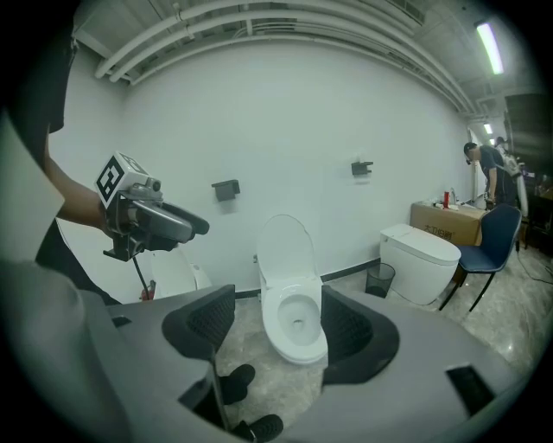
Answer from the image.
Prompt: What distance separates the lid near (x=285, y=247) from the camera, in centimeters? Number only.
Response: 79.6

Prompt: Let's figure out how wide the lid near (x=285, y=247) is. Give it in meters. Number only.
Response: 0.338

